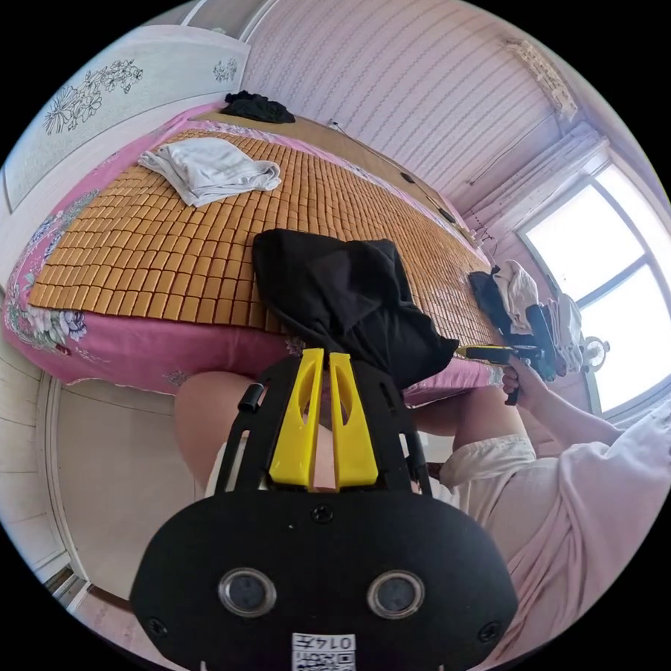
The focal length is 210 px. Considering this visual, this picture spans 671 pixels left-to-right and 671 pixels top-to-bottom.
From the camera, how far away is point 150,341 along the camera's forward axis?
0.27 metres

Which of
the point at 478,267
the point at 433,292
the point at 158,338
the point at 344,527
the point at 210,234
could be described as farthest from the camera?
the point at 478,267

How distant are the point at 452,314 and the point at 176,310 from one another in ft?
2.78

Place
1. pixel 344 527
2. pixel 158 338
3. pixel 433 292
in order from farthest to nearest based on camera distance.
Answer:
1. pixel 433 292
2. pixel 158 338
3. pixel 344 527

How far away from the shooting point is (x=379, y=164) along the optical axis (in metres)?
1.36

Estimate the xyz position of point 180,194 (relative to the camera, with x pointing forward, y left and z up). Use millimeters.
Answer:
(367, 381, 360)

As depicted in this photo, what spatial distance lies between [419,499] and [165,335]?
15.02 inches

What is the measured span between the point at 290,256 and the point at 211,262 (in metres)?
0.16

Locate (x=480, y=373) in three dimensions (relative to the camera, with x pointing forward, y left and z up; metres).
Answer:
(0.668, -0.541, -0.132)

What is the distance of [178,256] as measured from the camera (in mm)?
320

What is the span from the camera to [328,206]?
0.62m

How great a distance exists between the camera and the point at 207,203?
40.0 cm

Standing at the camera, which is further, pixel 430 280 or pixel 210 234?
pixel 430 280

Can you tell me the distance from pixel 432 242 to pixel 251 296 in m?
1.00

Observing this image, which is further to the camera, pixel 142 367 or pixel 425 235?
pixel 425 235

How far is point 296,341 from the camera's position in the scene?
37.7 cm

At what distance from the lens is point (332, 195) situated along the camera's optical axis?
0.68 meters

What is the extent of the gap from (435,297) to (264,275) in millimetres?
606

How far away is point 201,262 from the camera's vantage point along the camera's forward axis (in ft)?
1.12

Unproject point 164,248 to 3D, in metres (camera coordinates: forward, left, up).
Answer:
(0.309, 0.334, 0.176)

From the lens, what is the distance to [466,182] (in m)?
1.96

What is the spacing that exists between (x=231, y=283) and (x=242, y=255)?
3.21 inches

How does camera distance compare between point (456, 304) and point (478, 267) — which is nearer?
point (456, 304)
